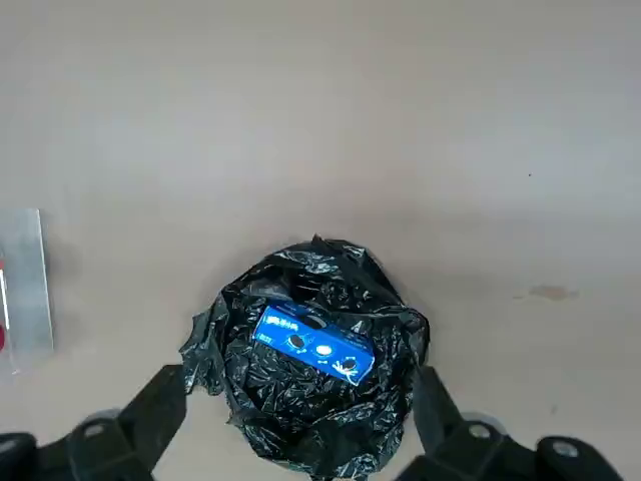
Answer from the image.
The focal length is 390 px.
Please tell me the depth of the blue-and-white pouch as seen from the camera. A rough figure will do.
Approx. 563 mm.
width of the blue-and-white pouch? A rough figure will do.
Approx. 62 mm.
Tell me how long the blue-and-white pouch is, end to end. A rough figure will do.
Approx. 177 mm.
